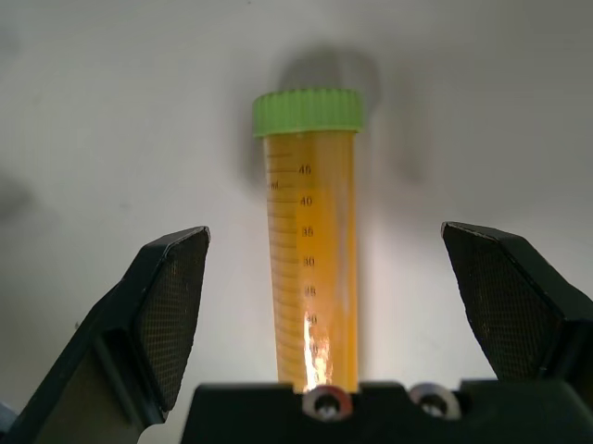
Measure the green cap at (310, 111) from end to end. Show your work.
True span: about 3.3 cm
Edge pixels: (253, 114), (361, 109)
Apparent span = sqrt((361 - 253)^2 + (114 - 109)^2) = 108 px
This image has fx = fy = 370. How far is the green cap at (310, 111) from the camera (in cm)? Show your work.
Distance = focal length * true span / apparent span = 370 * 3.3 / 108 = 11.3 cm
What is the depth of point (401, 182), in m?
0.124
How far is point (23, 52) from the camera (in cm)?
15.0
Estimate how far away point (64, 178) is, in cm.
15.5
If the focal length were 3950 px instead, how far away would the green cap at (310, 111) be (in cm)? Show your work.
Distance = focal length * true span / apparent span = 3950 * 3.3 / 108 = 120.7 cm
